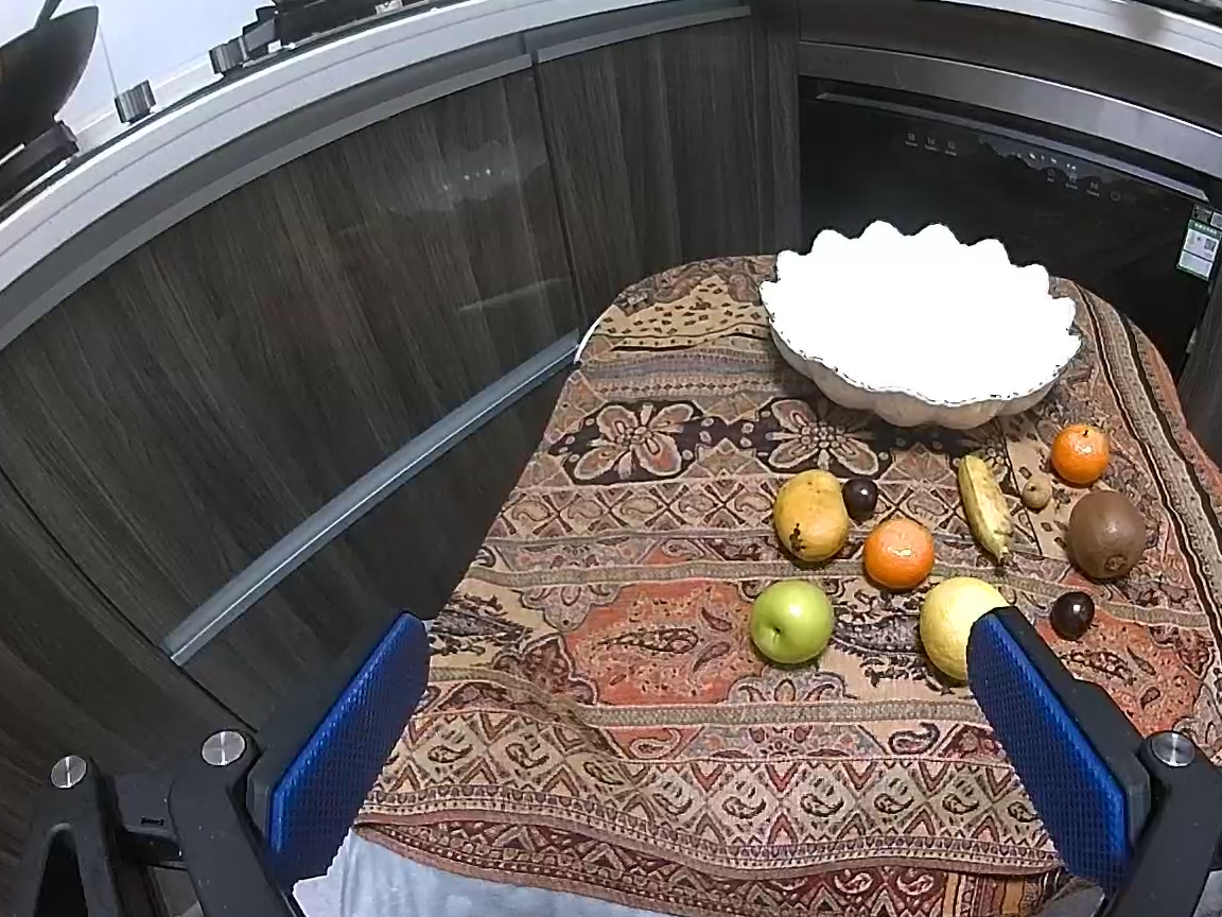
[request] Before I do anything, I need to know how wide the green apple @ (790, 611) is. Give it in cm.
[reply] ~4.7 centimetres
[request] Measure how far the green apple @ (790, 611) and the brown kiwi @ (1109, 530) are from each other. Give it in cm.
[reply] ~21.8 centimetres
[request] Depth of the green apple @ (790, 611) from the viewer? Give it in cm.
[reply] ~34.8 centimetres
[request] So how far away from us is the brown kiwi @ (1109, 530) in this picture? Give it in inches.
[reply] ~14.1 inches
